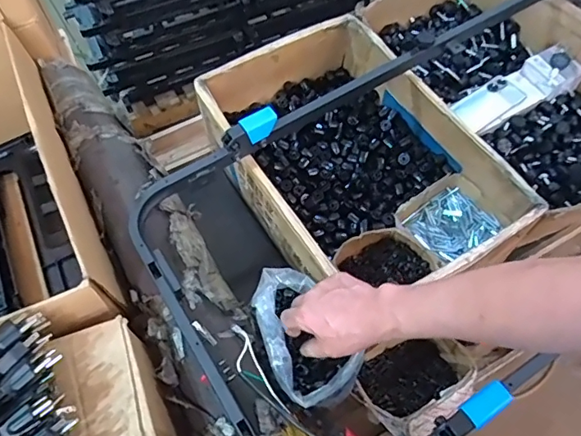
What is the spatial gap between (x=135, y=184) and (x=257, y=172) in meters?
0.187

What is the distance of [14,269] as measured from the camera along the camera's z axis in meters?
0.886

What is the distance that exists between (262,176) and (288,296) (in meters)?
0.188

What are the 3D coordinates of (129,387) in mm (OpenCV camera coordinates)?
(-183, 192, 563)

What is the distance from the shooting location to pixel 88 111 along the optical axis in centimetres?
84.3

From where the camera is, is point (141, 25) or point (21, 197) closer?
point (21, 197)

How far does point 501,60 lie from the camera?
1.084 m

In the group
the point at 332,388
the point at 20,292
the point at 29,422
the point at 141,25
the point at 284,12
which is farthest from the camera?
the point at 284,12

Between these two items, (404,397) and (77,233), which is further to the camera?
(404,397)

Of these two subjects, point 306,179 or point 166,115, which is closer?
point 306,179

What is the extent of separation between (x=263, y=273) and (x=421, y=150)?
402 millimetres

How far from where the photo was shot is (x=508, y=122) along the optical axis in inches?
37.68

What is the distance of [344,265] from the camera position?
845 millimetres

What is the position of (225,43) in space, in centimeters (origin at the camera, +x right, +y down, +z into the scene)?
(-23.2, -62.0, 180.7)

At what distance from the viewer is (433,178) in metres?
0.911

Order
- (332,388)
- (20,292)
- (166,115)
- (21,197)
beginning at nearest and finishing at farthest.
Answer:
(332,388) → (20,292) → (21,197) → (166,115)

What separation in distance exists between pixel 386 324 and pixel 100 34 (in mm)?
1426

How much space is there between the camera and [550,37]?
3.461 ft

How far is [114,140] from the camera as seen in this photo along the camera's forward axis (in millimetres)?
810

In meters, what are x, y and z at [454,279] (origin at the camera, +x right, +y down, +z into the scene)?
(0.165, 0.063, 0.510)

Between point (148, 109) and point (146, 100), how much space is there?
33mm

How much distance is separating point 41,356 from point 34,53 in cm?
59.7

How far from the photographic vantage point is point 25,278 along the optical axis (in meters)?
0.872
